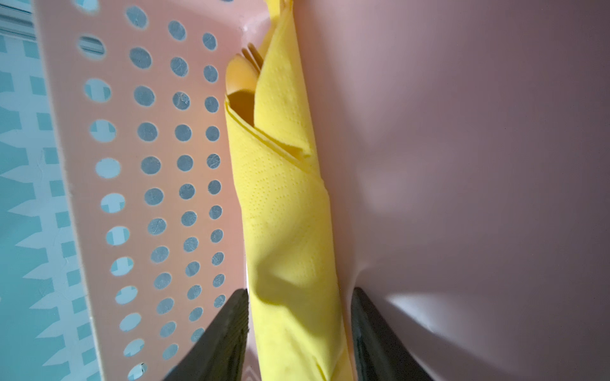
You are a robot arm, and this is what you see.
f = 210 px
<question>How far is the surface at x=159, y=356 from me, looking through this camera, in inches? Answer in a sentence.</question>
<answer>The surface at x=159, y=356 sits 4.8 inches from the camera.</answer>
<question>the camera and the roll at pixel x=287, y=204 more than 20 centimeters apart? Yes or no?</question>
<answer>no</answer>
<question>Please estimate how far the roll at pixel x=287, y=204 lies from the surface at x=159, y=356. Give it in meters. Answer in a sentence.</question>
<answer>The Euclidean distance from the roll at pixel x=287, y=204 to the surface at x=159, y=356 measures 0.121 meters.</answer>
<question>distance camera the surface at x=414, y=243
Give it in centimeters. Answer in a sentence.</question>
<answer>The surface at x=414, y=243 has a depth from the camera of 8.0 centimeters.</answer>
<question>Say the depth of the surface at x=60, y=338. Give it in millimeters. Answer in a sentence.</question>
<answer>In camera coordinates, the surface at x=60, y=338 has a depth of 445 millimeters.</answer>
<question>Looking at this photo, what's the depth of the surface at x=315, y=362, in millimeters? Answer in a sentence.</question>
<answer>The camera is separated from the surface at x=315, y=362 by 89 millimeters.</answer>
